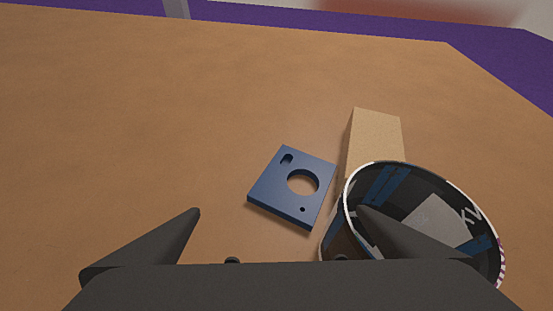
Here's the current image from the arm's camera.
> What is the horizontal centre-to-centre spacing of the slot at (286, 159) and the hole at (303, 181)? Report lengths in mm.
36mm.
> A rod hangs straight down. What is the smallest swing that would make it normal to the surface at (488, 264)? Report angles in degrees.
90 degrees.
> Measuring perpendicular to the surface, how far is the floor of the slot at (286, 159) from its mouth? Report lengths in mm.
9mm.
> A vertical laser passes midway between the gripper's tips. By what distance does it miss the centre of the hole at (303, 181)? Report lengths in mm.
86mm.
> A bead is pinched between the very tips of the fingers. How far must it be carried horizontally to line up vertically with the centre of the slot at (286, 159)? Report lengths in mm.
111mm.
